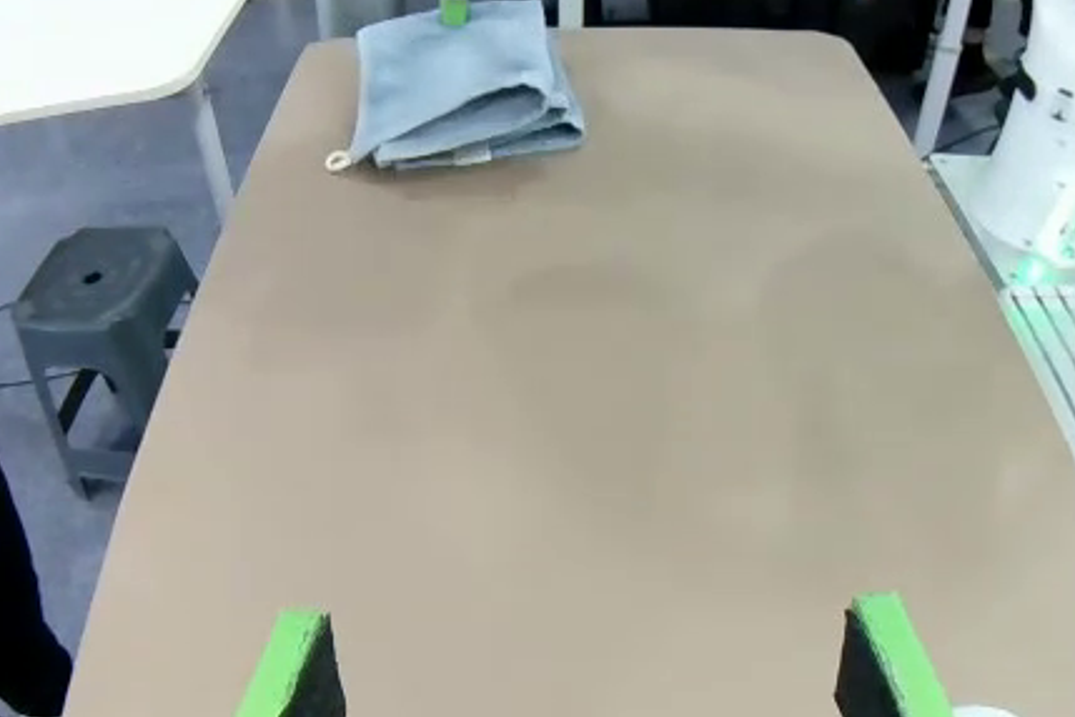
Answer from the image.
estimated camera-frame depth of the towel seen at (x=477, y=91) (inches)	29.1
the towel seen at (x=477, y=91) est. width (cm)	18.5
